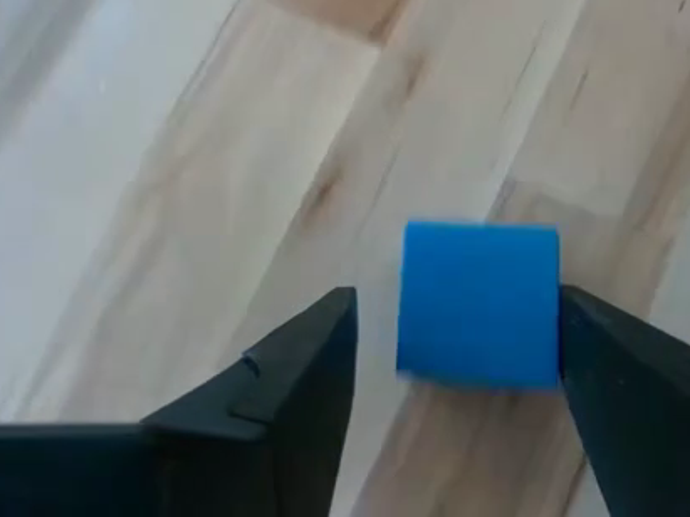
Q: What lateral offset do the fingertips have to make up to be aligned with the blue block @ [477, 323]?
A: Right: 0.2 cm
